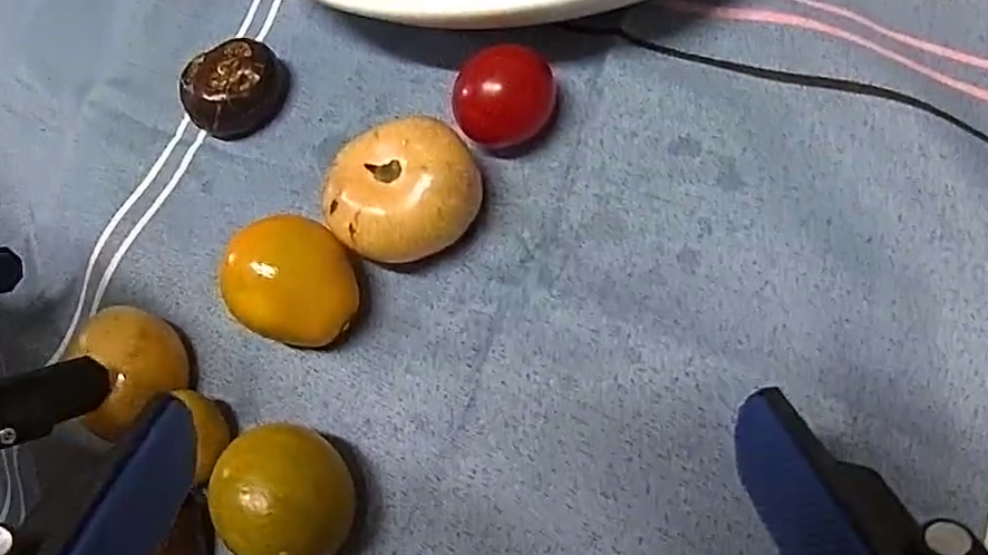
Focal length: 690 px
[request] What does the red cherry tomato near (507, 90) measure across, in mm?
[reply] 31 millimeters
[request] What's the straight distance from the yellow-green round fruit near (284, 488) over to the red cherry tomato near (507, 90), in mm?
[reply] 126 millimeters
